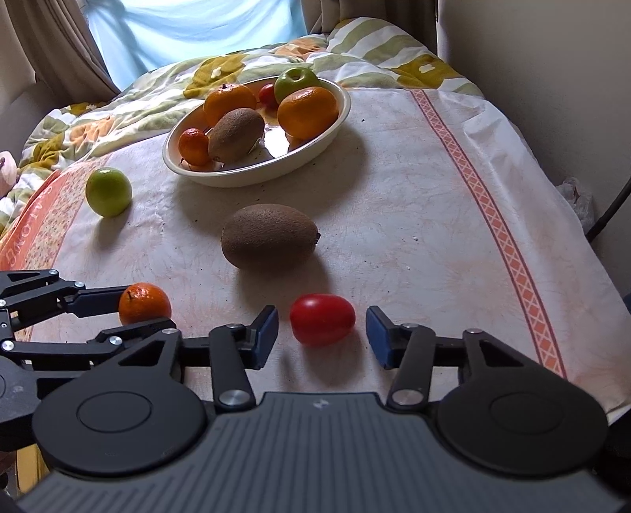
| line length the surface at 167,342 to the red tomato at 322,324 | 7.4 centimeters |
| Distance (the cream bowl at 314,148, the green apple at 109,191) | 21.5 centimeters |
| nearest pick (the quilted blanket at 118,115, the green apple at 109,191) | the green apple |
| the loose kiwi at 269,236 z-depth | 17.7 centimeters |
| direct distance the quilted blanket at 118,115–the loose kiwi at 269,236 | 115.1 centimeters |
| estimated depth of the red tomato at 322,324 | 13.4 centimeters |
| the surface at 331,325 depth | 13.4 centimeters |
